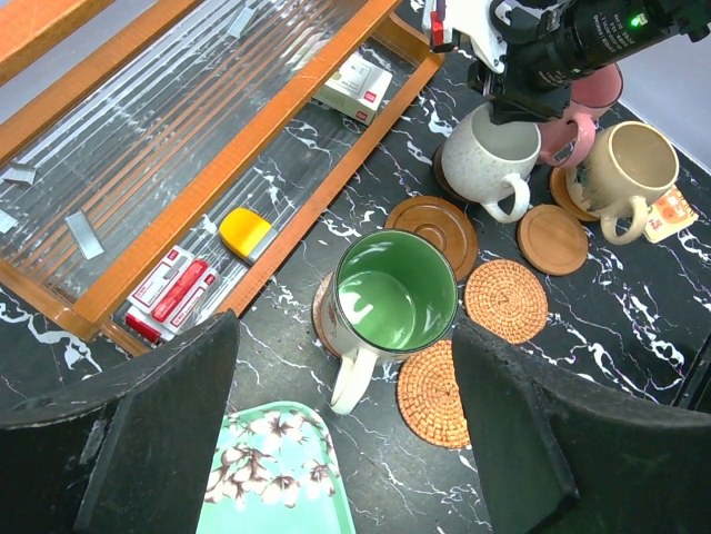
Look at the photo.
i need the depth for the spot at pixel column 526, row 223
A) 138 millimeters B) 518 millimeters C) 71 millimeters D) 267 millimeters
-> B)
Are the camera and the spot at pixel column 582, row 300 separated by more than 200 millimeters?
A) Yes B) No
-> A)
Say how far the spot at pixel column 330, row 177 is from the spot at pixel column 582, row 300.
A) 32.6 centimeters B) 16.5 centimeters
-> A)
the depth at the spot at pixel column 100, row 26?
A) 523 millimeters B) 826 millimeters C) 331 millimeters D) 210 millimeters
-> C)
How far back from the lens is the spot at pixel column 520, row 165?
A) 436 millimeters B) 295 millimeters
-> A)
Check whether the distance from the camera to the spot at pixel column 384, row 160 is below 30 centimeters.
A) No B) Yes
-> A)
